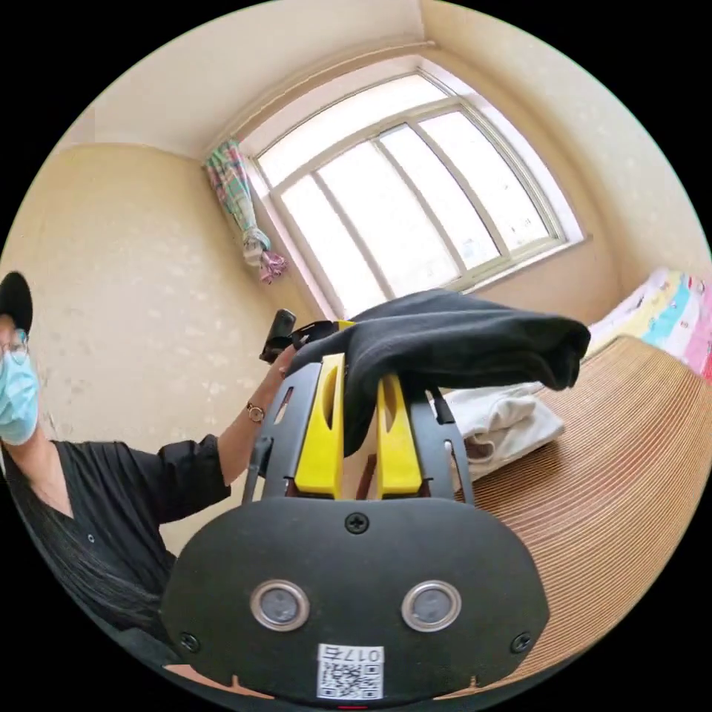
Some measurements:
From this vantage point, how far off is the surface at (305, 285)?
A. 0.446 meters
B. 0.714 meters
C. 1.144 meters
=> C. 1.144 meters
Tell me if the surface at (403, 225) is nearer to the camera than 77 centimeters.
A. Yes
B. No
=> B. No
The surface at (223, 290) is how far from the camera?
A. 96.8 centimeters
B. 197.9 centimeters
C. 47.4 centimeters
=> A. 96.8 centimeters
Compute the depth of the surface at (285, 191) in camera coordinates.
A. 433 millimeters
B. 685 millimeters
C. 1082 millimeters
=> C. 1082 millimeters
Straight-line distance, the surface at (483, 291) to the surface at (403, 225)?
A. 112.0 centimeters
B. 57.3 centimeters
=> B. 57.3 centimeters
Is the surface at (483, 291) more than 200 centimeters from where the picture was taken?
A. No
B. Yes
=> A. No
